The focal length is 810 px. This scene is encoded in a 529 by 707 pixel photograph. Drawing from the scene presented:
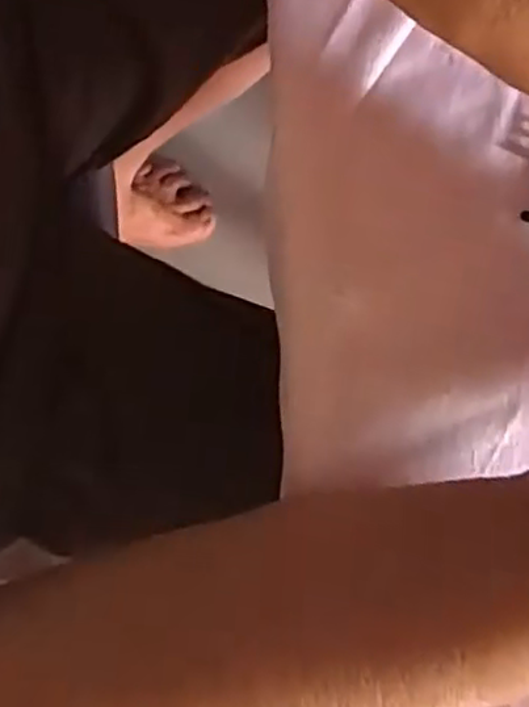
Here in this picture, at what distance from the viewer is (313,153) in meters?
0.30

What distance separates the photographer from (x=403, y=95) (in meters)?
0.30

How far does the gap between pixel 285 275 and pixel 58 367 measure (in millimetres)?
180

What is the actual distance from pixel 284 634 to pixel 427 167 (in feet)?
0.53

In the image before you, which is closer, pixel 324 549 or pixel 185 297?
pixel 324 549

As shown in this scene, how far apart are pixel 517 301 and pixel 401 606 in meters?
0.11

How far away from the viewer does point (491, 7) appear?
7.80 inches

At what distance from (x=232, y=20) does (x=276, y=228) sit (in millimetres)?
208

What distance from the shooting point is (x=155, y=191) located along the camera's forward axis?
0.80 m

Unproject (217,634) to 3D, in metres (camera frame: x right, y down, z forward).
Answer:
(-0.014, 0.080, 0.268)

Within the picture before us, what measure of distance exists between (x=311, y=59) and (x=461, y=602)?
0.19m

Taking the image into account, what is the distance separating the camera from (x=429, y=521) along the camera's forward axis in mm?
270

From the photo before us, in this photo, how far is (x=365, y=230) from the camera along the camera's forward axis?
0.978 feet

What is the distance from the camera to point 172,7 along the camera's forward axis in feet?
1.44

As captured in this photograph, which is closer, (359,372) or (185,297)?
(359,372)

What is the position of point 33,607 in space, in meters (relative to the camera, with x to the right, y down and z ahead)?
(-0.073, 0.076, 0.283)

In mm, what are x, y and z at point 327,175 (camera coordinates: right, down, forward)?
(24, -68, 300)

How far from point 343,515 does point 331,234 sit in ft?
0.32

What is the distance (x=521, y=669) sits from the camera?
0.773 ft

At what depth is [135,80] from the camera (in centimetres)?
46.7
